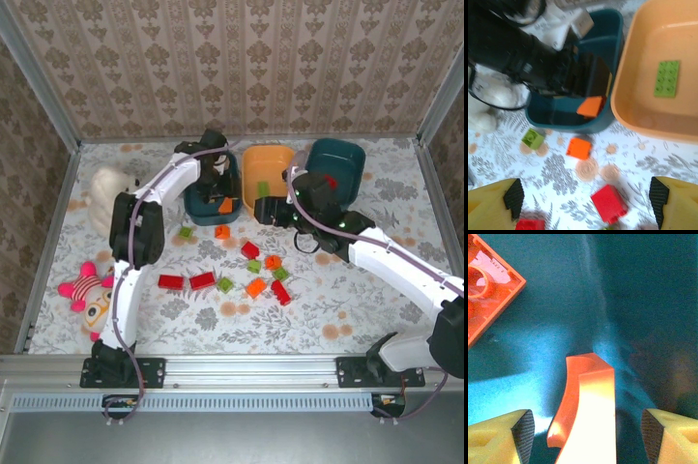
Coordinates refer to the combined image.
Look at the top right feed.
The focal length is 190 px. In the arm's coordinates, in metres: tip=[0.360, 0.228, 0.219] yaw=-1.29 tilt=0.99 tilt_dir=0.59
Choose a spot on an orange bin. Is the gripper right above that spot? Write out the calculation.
Orange bin: at (640, 115)
Where the gripper would land: (648, 201)
Gap right in the picture: about 0.009 m (measured parallel to the ground, though from here the point appears left of the landing spot)
Gap up in the picture: about 0.129 m
Picture right, in the arm's axes = (cos(yaw), sin(yaw)) = (cos(-1.29), sin(-1.29)) = (0.277, -0.961)
Picture up, in the arm's axes = (-sin(yaw), cos(yaw)) = (0.961, 0.277)
Move = gap right * picture right + gap up * picture up = 0.009 * (0.277, -0.961) + 0.129 * (0.961, 0.277) = (0.126, 0.027) m
Target = tip + move = (0.360, 0.228) + (0.126, 0.027) = (0.486, 0.255) m
Length of the move = sqrt(0.126^2 + 0.027^2) = 0.129 m
Lined up (within 0.02 m)? 0.129 >= 0.02, so no
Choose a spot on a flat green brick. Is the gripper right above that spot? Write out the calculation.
Flat green brick: at (667, 78)
Where the gripper would land: (648, 201)
Gap right in the picture: about 0.062 m
Gap up in the picture: about 0.178 m
Picture right, in the arm's axes = (cos(yaw), sin(yaw)) = (cos(-1.29), sin(-1.29)) = (0.277, -0.961)
Picture up, in the arm's axes = (-sin(yaw), cos(yaw)) = (0.961, 0.277)
Move = gap right * picture right + gap up * picture up = 0.062 * (0.277, -0.961) + 0.178 * (0.961, 0.277) = (0.188, -0.010) m
Target = tip + move = (0.360, 0.228) + (0.188, -0.010) = (0.548, 0.218) m
Length of the move = sqrt(0.188^2 + (-0.010)^2) = 0.188 m
Lined up (within 0.02 m)? 0.188 >= 0.02, so no
